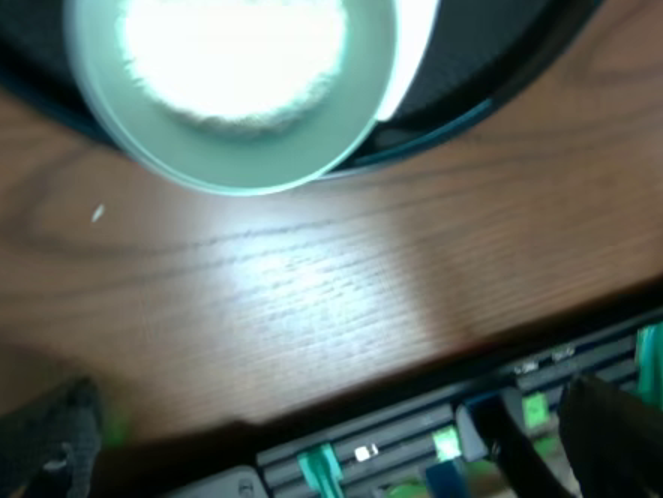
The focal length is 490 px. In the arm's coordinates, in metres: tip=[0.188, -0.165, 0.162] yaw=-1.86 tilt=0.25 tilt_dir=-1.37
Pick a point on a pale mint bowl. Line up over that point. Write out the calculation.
Pale mint bowl: pixel (264, 165)
Going straight down, the gripper lands at: (260, 184)
Error right in the picture ~ 0.001 m
Error up in the picture ~ 0.016 m
Picture right, in the arm's axes = (cos(yaw), sin(yaw)) = (cos(-1.86), sin(-1.86)) = (-0.285, -0.958)
Picture up, in the arm's axes = (-sin(yaw), cos(yaw)) = (0.958, -0.285)
Move = error right * picture right + error up * picture up = 0.001 * (-0.285, -0.958) + 0.016 * (0.958, -0.285) = (0.015, -0.006) m
Goal = tip + move = (0.188, -0.165) + (0.015, -0.006) = (0.203, -0.171) m
Distance to move = sqrt(0.015**2 + (-0.006)**2) = 0.016 m
Lined up already (within 0.02 m)? 0.016 < 0.02, so yes
